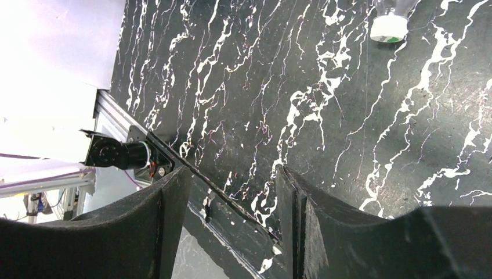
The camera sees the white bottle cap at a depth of 9.8in.
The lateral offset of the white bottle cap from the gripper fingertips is 6.0in right.
